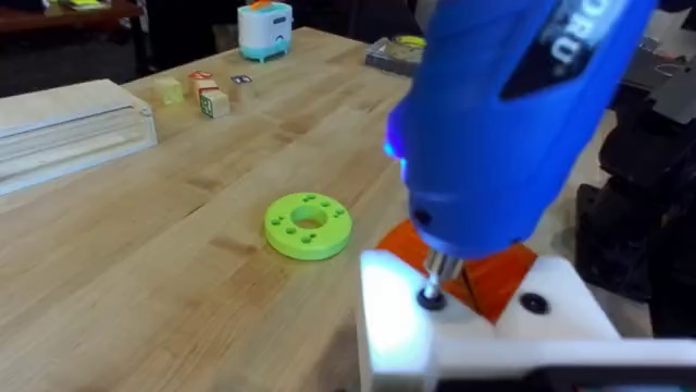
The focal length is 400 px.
**Question:** How much is the distance from the spot at 240,160 to the lime-green disc near 308,227?
**Answer:** 15.1 centimetres

**Question:** What's the distance to the spot at 78,289 from the camera position?
**Answer:** 32.5 centimetres

**Question:** How much larger is the depth of the spot at 106,29 than that of the lime-green disc near 308,227?
**Answer:** 302.7 centimetres

